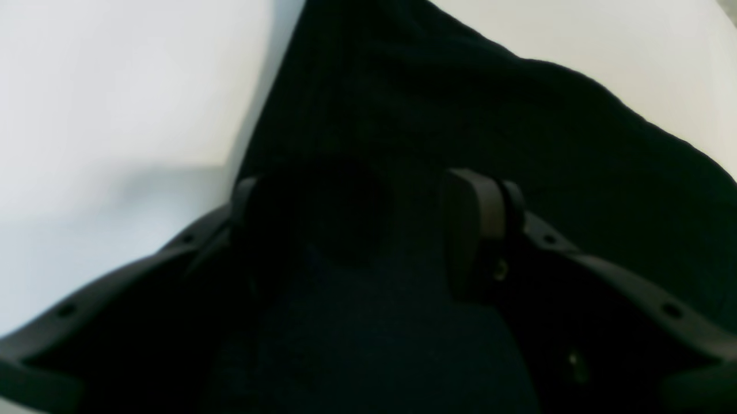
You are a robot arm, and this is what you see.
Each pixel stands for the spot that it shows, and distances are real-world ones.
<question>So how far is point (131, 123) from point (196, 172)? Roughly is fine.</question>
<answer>29 mm</answer>
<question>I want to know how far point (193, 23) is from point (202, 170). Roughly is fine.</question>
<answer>64 mm</answer>
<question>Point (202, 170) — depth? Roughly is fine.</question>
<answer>119 mm</answer>
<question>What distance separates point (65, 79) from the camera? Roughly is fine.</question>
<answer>111 mm</answer>
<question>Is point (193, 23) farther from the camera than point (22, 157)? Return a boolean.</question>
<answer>true</answer>
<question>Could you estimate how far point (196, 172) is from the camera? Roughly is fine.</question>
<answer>118 mm</answer>
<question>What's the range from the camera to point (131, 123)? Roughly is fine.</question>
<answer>115 mm</answer>
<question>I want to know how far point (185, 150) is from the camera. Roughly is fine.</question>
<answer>118 mm</answer>
